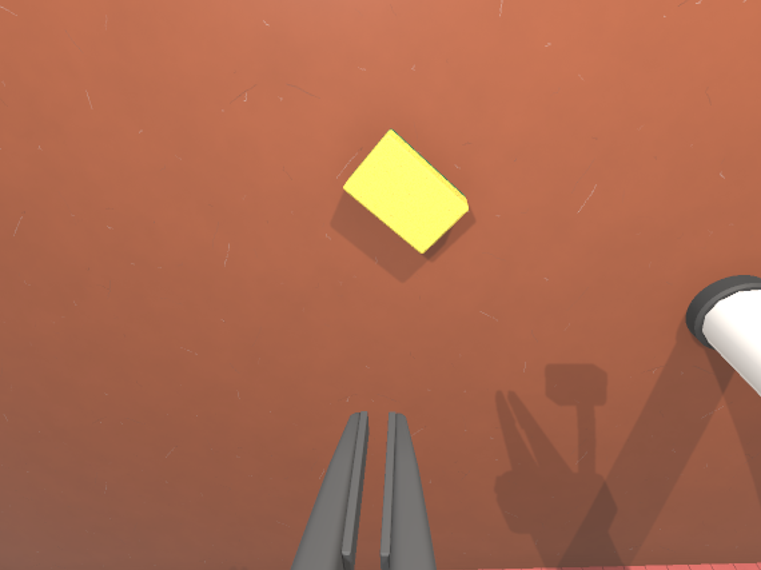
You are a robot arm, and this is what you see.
**How far forward along the gripper's pointing direction does the sponge sit relative to the gripper's fingertips?**
Approximately 26.4 cm.

**My fingers need to get to the spot at 155,18. Left or right, up or down, forward or back, by how much each?**
Left: 21.7 cm, then up: 13.0 cm, then forward: 31.2 cm.

**How far left or right should I steer the arm to line up with the sponge?**
Right: 0.6 cm.

**How far must the fingertips go to be at the spot at 351,208?**
Approximately 30.8 cm.

